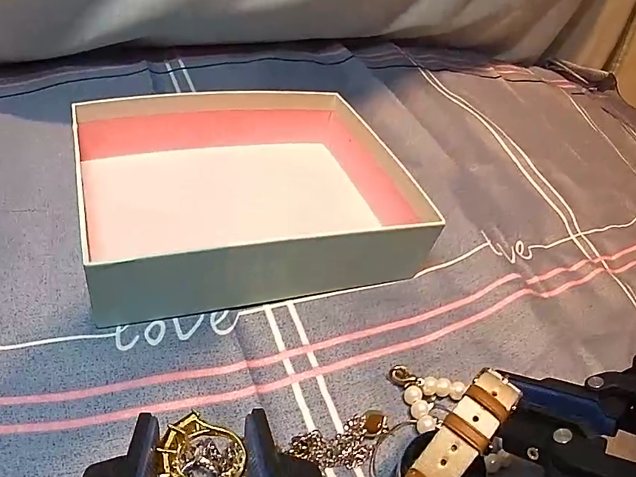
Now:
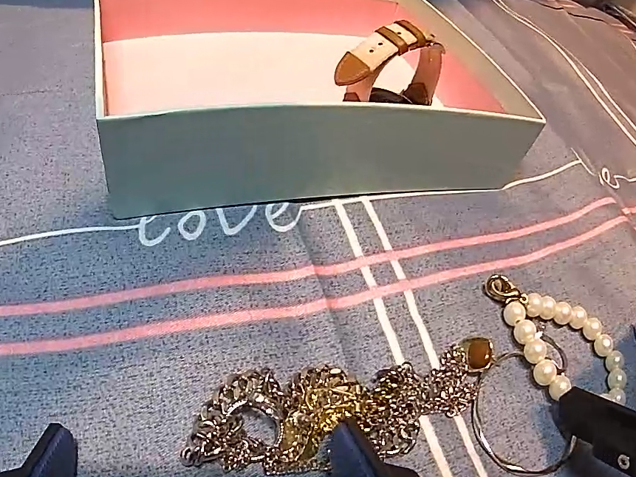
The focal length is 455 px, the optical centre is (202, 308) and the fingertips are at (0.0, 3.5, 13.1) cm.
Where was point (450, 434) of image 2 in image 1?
out of view
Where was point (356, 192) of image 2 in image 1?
[283, 297]
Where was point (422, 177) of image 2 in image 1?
[339, 279]
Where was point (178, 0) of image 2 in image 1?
[144, 124]
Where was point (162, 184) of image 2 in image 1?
[132, 304]
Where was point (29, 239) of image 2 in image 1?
[34, 344]
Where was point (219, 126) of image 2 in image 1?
[175, 263]
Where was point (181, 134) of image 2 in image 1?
[146, 270]
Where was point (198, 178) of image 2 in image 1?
[159, 298]
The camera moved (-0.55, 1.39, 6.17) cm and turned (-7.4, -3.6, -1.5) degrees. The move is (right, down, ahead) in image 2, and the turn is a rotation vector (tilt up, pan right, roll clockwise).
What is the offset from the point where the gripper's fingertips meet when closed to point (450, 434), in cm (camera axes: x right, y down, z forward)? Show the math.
Same point in image 1: out of view, so can't triangulate
Estimated depth ≈ 13.3 cm
Right of the camera ≈ 8.4 cm
Down from the camera ≈ 4.3 cm
From the fingertips = (right, down, depth) − fingertips = (8.4, 4.3, 13.3) − (0.0, 3.5, 13.1) = (8.4, 0.8, 0.2) cm
Between the fingers? no
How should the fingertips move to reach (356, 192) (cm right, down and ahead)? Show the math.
Same point in image 1: (283, 297)
Lens distortion: too large to triangulate
Estimated depth ≈ 18.5 cm
Right of the camera ≈ 6.7 cm
Down from the camera ≈ -5.0 cm
From the fingertips = (right, down, depth) − fingertips = (6.7, -5.0, 18.5) − (0.0, 3.5, 13.1) = (6.7, -8.5, 5.4) cm
Between the fingers? no
